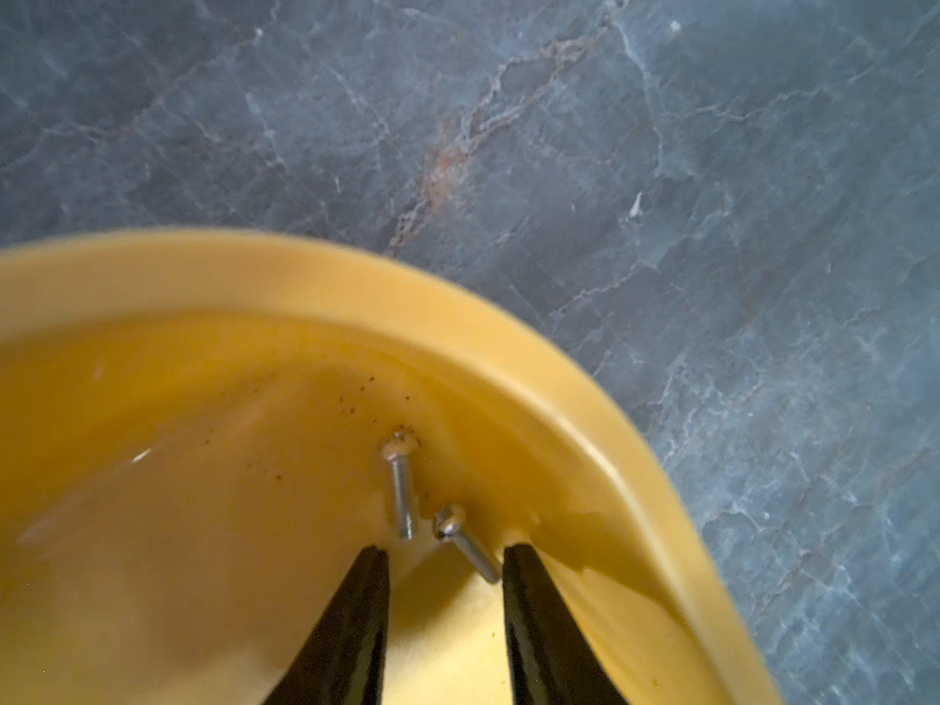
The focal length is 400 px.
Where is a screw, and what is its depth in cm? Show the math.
Position in the image: (452, 529)
Endpoints: (441, 509), (488, 582)
Apparent span = sqrt((488 - 441)**2 + (582 - 509)**2) = 87 px
Physical span ~ 2.2 cm
Distance from the camera = focal length * physical span / apparent span = 400 * 2.2 / 87 = 10.1 cm
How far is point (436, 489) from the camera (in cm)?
10.0
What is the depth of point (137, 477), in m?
0.09
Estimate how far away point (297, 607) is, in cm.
9.6
